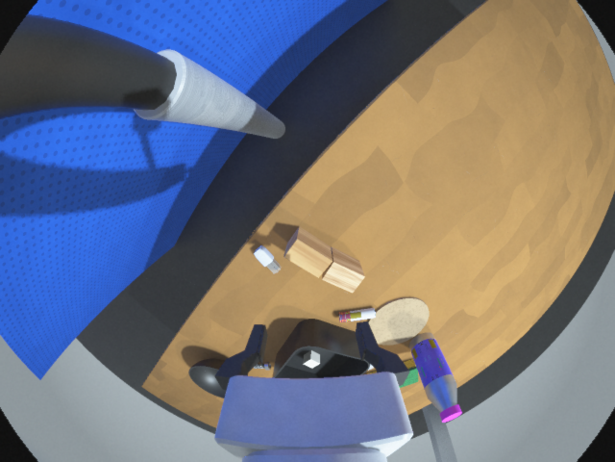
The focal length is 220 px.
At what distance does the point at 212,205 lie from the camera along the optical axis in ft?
3.531

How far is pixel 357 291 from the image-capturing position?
0.917ft

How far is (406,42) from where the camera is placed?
727mm

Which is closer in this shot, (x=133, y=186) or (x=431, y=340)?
(x=431, y=340)

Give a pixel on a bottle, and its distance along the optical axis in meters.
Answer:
[435, 375], 0.231 meters

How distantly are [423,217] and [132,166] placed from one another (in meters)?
0.555

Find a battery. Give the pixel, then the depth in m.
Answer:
(356,315), 0.280 m

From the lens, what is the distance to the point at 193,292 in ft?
4.255

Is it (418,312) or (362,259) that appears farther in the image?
(418,312)

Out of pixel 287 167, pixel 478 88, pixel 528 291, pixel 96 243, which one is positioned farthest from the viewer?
pixel 287 167

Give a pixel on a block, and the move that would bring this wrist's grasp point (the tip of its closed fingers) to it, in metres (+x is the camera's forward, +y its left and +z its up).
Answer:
(308, 252), offset (0.075, 0.001, 0.049)

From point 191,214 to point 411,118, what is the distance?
1.171 meters

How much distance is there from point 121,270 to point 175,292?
30.62 inches

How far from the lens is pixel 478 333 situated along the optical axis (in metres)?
0.318

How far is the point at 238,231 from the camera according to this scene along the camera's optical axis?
1.124 metres

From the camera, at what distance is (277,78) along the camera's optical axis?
27.36 inches

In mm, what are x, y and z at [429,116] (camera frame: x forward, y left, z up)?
(197, -135, 127)

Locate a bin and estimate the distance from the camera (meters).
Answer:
(324, 340), 0.267 meters

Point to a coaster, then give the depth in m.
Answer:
(399, 320), 0.294 m

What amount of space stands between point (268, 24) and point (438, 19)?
1.066 m

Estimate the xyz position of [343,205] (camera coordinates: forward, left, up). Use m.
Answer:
(0.239, -0.040, 0.028)

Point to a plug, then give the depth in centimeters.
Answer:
[267, 259], 25.3 centimeters

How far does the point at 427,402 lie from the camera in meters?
0.427
